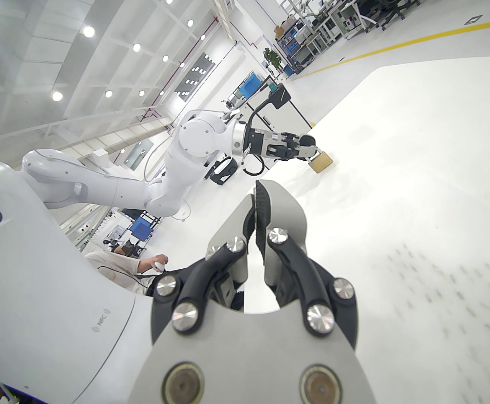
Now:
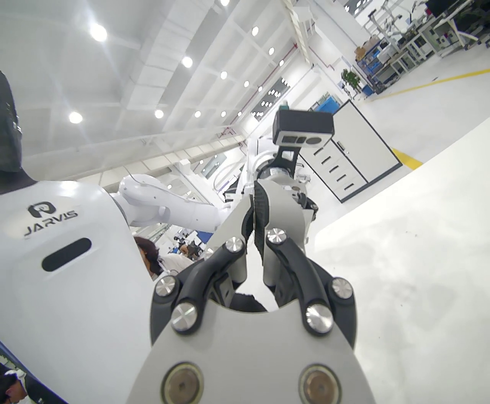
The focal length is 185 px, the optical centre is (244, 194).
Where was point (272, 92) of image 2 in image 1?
[196, 69]
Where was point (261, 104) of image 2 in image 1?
[185, 82]
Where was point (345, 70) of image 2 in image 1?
[267, 49]
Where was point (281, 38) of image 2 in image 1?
[199, 9]
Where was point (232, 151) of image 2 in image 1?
[159, 136]
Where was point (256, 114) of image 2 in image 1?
[181, 94]
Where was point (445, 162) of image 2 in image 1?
[333, 116]
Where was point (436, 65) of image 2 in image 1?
[343, 46]
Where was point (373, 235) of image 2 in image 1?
[285, 179]
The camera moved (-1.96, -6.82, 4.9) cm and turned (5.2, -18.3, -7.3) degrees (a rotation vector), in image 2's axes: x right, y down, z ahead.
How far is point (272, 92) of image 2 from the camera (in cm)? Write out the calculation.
In image 1: (196, 69)
Lens distortion: small
With the camera's turn undone = (196, 69) rotated by (-5.2, 18.3, 7.3) degrees = (271, 93)
Shift in x = 271 - 272 = -1 px, too small to triangulate
Depth ≈ 573.8 cm
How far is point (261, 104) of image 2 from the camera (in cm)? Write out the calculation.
In image 1: (185, 82)
Lens distortion: small
With the camera's turn undone = (185, 82) rotated by (-5.2, 18.3, 7.3) degrees = (259, 105)
Shift in x = 259 - 261 = -2 px, too small to triangulate
Depth ≈ 583.1 cm
